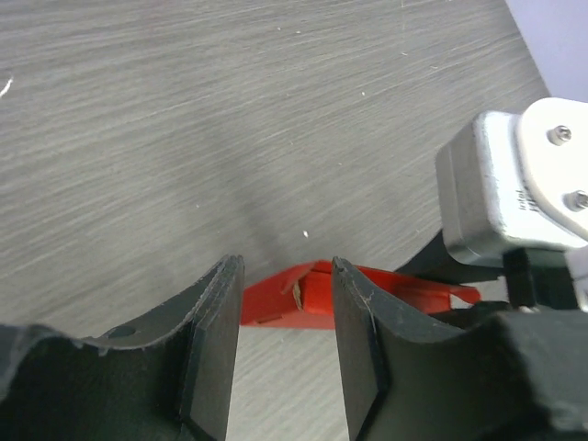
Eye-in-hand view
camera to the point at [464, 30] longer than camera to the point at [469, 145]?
yes
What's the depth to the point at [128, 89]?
In camera coordinates, the point at [128, 89] has a depth of 274 millimetres.
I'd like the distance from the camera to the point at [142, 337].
The z-distance from the camera to the point at [142, 337] is 68 millimetres.
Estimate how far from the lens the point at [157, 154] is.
Seen from the camera, the point at [157, 154] lies at a depth of 274 millimetres.
